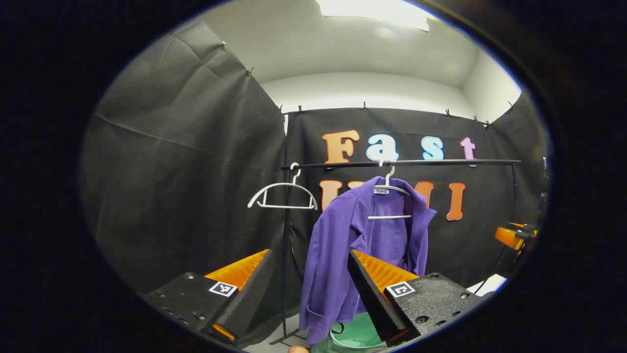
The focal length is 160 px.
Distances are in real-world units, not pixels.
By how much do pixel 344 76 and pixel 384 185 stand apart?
2.81 m

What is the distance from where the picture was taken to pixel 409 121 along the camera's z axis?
1.05m

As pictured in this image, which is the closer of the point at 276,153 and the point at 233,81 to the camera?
the point at 233,81

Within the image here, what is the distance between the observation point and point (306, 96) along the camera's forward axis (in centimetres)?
222.9

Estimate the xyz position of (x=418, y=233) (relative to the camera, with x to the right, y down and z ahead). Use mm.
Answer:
(294, 176, 339)

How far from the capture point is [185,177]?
0.38 meters

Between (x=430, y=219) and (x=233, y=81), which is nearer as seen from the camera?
(x=430, y=219)

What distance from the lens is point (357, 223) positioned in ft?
1.09

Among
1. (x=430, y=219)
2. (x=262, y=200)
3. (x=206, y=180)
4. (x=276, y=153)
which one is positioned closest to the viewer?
(x=430, y=219)

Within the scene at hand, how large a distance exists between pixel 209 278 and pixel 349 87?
285.2 cm

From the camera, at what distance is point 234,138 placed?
25.19 inches

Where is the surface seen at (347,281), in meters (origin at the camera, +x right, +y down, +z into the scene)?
(0.088, 0.300, 0.313)

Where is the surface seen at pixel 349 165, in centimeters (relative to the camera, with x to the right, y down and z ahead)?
(11.8, -4.7, 49.7)

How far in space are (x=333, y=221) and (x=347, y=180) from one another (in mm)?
717

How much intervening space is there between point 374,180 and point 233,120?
662 mm

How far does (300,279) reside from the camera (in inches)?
39.43

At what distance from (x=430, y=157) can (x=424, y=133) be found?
0.25 metres

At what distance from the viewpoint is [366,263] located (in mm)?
114

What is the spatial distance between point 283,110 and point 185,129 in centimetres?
114.3

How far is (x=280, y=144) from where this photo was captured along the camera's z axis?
1177mm

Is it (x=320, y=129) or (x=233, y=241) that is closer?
(x=233, y=241)

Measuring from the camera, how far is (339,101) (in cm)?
212.2

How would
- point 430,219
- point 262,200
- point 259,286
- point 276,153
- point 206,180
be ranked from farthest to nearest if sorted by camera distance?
point 276,153
point 262,200
point 206,180
point 430,219
point 259,286
